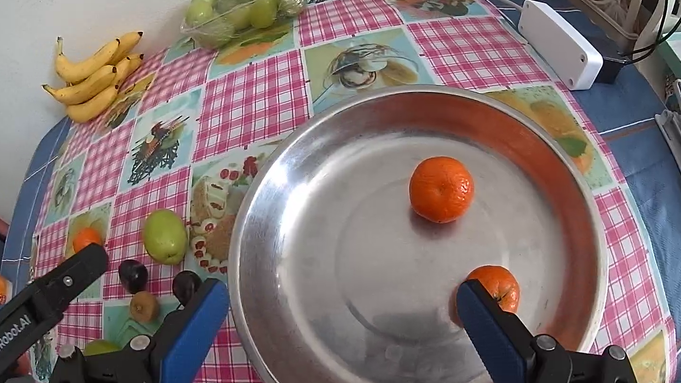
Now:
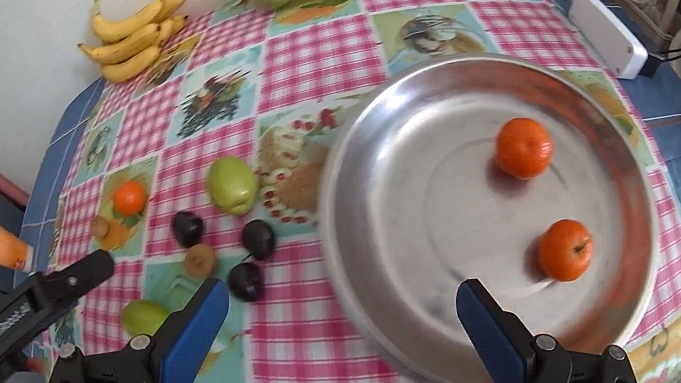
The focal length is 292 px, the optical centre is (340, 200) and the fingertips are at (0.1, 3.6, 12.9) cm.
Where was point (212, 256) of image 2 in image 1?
[153, 302]
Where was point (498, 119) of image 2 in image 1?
[420, 156]
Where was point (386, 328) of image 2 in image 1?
[289, 379]
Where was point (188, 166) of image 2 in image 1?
[135, 214]
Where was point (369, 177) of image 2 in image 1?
[281, 229]
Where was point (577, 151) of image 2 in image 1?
[512, 182]
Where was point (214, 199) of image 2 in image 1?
[149, 251]
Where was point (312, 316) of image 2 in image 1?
[238, 360]
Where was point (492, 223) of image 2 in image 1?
[408, 271]
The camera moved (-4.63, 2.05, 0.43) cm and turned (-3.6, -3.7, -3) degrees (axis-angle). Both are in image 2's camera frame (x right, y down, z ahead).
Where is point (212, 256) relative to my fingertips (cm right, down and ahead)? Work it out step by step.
Same point in image 1: (153, 302)
Lens distortion: too large to triangulate
Depth ≈ 19.1 cm
Right of the camera ≈ -9.1 cm
Down from the camera ≈ 4.0 cm
From the fingertips = (right, down, depth) - fingertips = (-9.1, 4.0, 19.1) - (0.1, 3.6, 12.9) = (-9.2, 0.4, 6.2) cm
Would the fingertips close on that exact spot? no
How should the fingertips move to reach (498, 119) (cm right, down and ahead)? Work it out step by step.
Same point in image 1: (420, 156)
Lens distortion: too large to triangulate
Depth ≈ 19.3 cm
Right of the camera ≈ 12.0 cm
Down from the camera ≈ -6.2 cm
From the fingertips = (right, down, depth) - fingertips = (12.0, -6.2, 19.3) - (0.1, 3.6, 12.9) = (11.9, -9.8, 6.4) cm
Would the fingertips close on that exact spot? no
